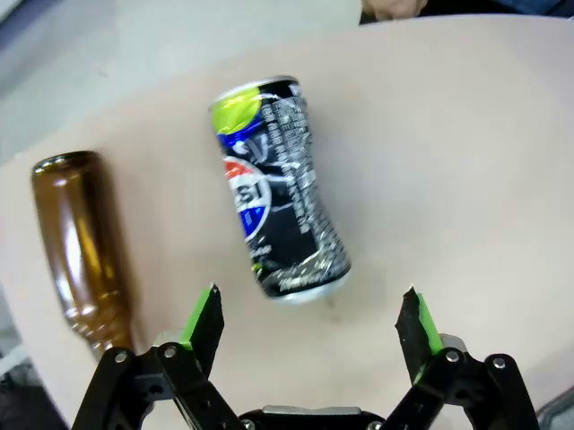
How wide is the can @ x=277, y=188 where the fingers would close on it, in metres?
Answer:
roughly 0.042 metres
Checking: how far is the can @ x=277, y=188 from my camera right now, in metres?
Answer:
roughly 0.156 metres
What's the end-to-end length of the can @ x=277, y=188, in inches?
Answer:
roughly 4.3 inches
